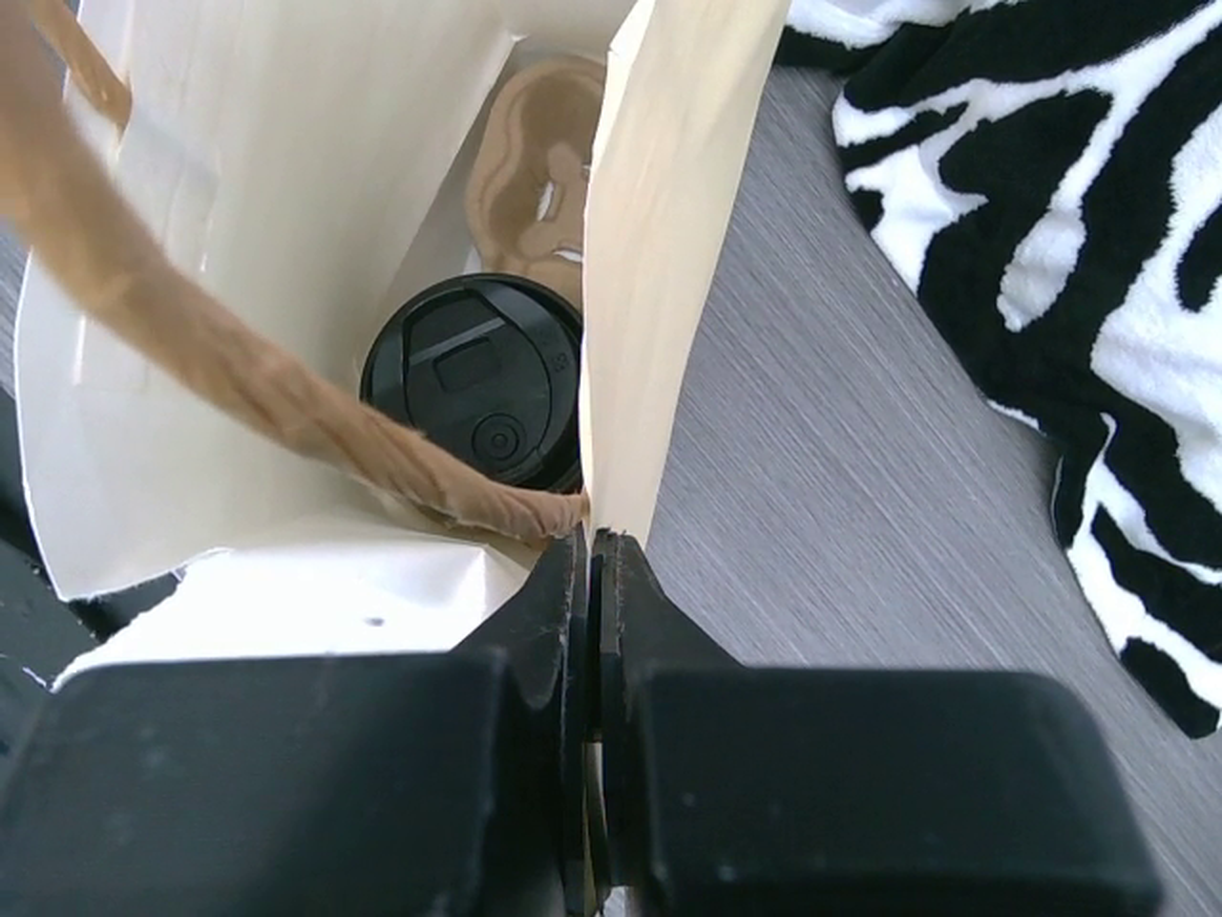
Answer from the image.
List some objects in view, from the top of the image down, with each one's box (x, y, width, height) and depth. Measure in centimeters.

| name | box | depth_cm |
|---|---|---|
| black and white towel | [779, 0, 443, 737] | 31.3 |
| brown cardboard cup holder | [466, 57, 139, 252] | 33.1 |

